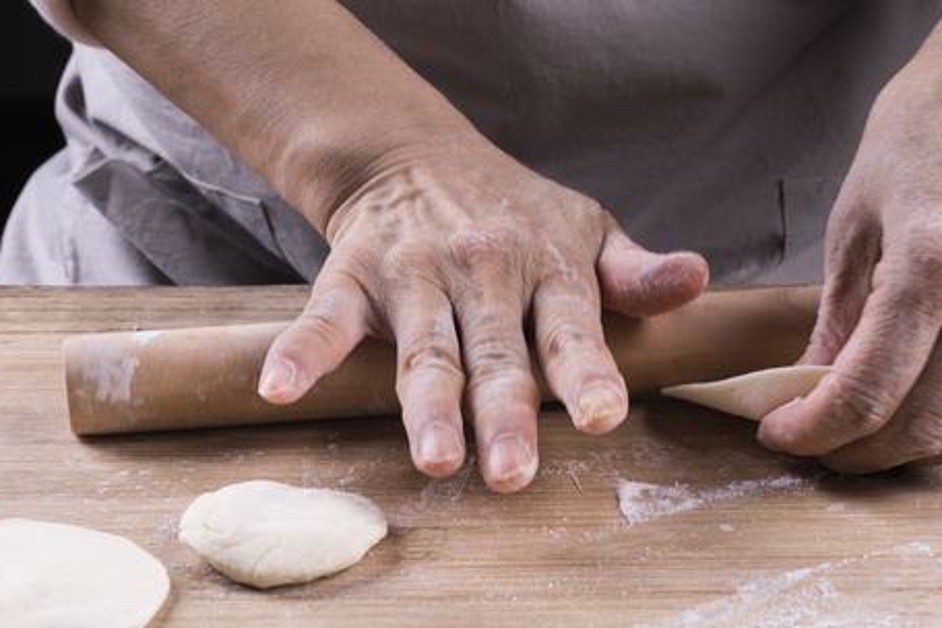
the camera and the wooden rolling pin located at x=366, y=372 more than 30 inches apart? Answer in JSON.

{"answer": false}

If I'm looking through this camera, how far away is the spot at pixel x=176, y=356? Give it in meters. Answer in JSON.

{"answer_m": 0.551}

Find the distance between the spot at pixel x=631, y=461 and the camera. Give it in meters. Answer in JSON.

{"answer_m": 0.555}

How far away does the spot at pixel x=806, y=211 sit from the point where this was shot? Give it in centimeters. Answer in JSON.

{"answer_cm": 71.8}

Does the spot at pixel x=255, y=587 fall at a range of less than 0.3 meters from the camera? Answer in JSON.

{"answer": false}

